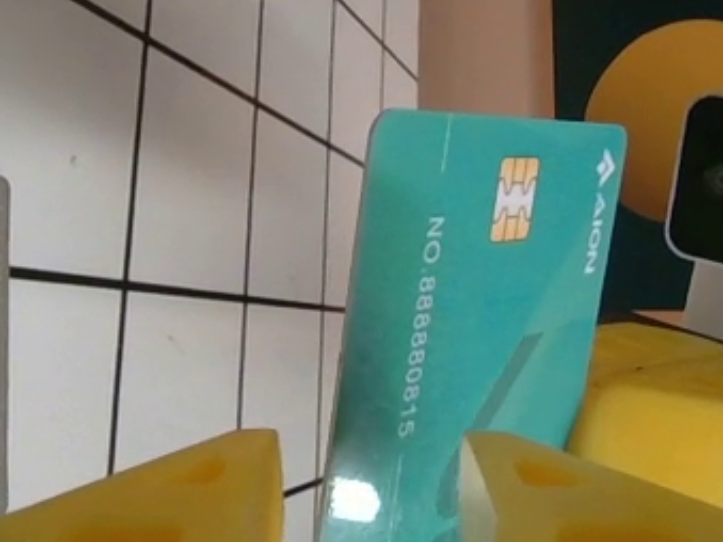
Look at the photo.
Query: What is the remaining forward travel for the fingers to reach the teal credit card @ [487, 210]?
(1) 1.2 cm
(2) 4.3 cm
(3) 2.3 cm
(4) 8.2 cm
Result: 3
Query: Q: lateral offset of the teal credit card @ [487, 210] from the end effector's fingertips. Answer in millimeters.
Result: 14 mm right
